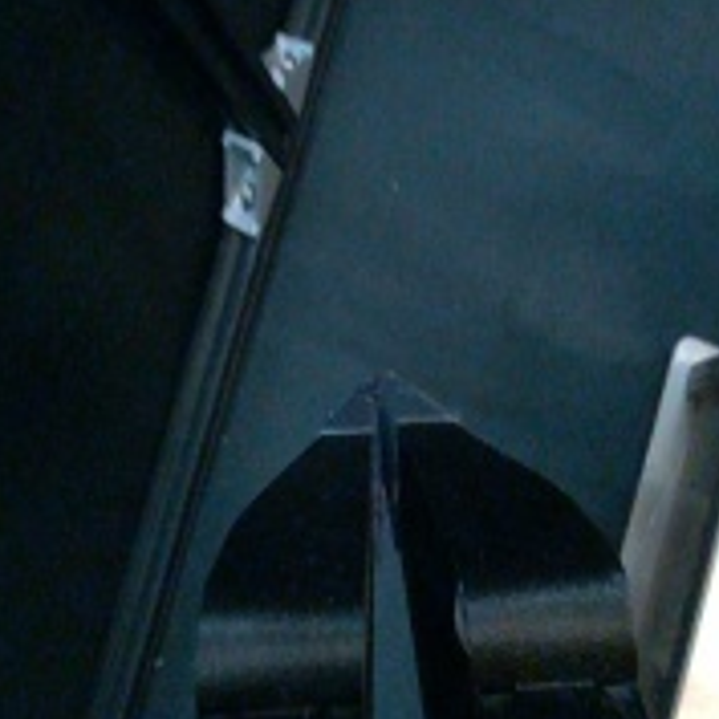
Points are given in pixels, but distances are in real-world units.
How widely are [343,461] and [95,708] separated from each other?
256mm

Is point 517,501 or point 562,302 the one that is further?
point 562,302

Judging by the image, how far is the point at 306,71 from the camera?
11.80 inches

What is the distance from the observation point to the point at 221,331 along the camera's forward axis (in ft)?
0.988

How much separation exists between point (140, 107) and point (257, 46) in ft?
0.248

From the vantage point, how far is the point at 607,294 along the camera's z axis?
29.0cm

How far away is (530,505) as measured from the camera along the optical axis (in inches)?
3.40

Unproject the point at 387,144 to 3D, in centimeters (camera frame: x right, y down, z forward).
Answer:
(1.4, -8.0, 31.1)

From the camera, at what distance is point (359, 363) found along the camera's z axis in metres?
0.306

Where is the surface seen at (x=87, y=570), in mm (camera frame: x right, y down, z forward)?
(-118, 69, 278)

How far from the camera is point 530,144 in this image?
0.983 ft

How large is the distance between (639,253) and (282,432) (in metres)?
0.179

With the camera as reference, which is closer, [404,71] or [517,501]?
[517,501]

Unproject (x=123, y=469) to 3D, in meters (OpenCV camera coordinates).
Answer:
(-0.104, 0.036, 0.282)

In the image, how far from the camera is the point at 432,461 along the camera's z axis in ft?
0.334

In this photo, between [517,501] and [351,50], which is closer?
[517,501]

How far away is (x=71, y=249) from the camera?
0.715 ft

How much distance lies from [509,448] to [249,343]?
0.427ft

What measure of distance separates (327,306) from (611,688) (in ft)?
0.808

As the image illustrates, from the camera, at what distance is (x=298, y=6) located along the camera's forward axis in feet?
1.000
